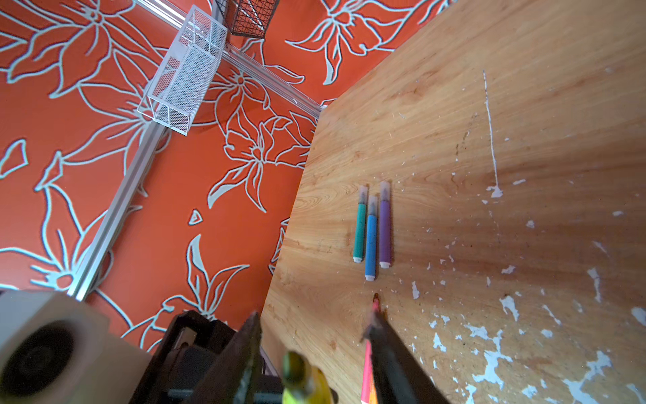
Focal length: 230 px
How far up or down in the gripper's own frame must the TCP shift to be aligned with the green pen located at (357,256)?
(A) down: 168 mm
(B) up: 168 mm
(A)
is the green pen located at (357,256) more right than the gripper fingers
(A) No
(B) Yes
(B)
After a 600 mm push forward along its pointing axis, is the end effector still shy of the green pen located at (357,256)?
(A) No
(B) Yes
(A)
